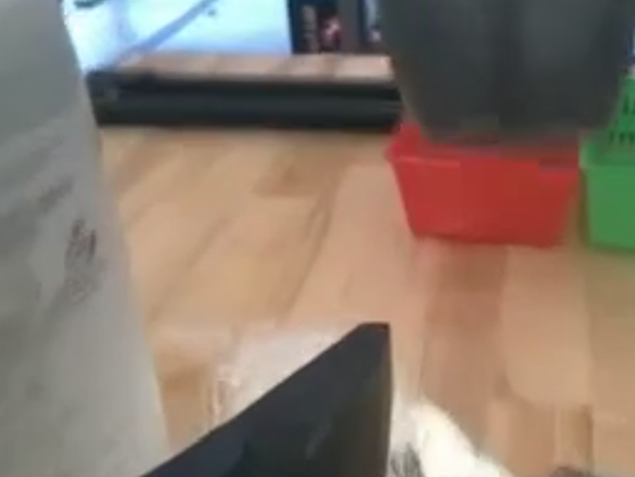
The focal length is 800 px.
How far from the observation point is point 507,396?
35.6cm

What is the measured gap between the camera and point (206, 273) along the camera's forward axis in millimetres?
478

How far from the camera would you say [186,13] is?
395.7 cm

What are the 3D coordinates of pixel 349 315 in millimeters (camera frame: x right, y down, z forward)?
(19, 40, 427)

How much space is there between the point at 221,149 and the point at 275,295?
0.212 metres

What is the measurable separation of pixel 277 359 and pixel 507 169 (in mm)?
169

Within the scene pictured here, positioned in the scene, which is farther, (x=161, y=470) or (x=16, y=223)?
(x=16, y=223)

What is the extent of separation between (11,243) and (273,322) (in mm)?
256

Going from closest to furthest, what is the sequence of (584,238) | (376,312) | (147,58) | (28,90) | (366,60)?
(28,90), (376,312), (584,238), (366,60), (147,58)

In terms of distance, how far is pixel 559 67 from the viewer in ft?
0.378

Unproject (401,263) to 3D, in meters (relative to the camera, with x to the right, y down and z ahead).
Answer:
(0.050, 0.014, 0.466)

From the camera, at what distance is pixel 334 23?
8.364ft

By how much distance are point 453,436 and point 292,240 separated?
0.241 m

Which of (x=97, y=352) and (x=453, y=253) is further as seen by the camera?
(x=453, y=253)

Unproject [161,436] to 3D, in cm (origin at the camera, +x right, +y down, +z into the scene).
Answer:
(-4.4, 5.8, 24.8)

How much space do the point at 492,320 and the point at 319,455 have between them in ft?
1.154

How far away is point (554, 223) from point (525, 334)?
8.6cm

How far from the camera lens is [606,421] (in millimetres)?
335

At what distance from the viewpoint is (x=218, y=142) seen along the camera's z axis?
64.8 cm

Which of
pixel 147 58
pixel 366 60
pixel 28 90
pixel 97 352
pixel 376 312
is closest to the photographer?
pixel 28 90

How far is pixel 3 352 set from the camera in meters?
0.185

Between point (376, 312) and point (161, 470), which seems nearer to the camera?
point (161, 470)

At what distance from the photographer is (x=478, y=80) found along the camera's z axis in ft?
0.391
